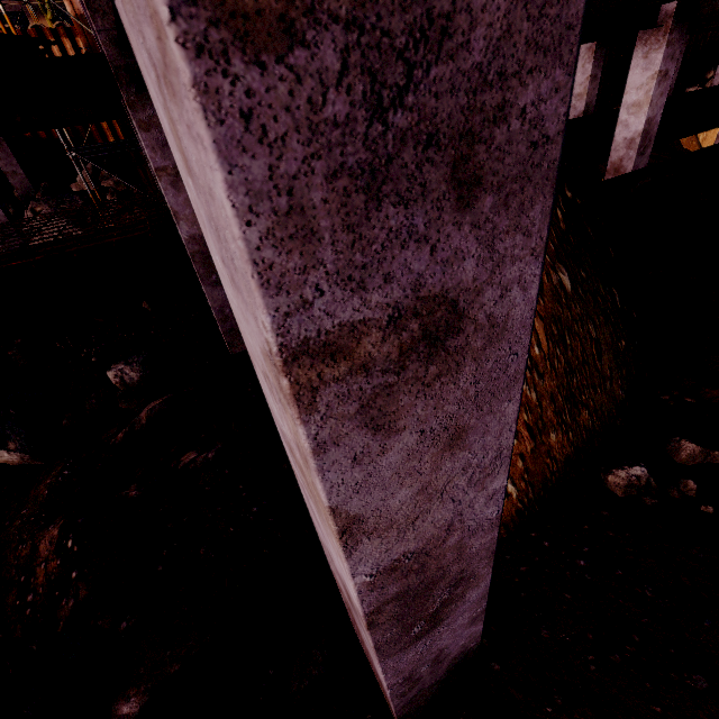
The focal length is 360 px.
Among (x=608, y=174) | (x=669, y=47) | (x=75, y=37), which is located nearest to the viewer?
(x=669, y=47)

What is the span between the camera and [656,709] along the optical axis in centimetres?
183

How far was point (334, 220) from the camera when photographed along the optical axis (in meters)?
0.51

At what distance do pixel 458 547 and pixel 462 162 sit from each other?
4.04ft

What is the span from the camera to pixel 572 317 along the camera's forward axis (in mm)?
3146

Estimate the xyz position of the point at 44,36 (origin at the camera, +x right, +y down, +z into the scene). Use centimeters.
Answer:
(-1282, -1314, 1462)

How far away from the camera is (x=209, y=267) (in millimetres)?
5148

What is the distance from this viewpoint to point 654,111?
802 centimetres

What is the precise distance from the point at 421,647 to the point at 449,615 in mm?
205

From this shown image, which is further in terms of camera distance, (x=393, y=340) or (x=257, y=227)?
(x=393, y=340)

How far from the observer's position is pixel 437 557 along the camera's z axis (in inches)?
48.6

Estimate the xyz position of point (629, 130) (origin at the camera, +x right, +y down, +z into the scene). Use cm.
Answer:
(626, -530, 833)

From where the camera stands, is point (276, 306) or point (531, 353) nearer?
point (276, 306)

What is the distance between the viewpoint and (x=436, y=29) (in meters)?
0.46

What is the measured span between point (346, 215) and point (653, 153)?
20.3 meters

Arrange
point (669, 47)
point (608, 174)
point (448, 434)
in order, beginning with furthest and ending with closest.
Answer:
point (608, 174) → point (669, 47) → point (448, 434)

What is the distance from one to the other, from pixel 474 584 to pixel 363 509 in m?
1.03

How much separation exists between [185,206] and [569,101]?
16.6 ft

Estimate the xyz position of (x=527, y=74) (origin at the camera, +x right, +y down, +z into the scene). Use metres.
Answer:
(0.26, -0.44, 0.55)

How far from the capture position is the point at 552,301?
2951 millimetres

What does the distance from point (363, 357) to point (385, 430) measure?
0.69ft

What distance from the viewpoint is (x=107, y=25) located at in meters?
3.64
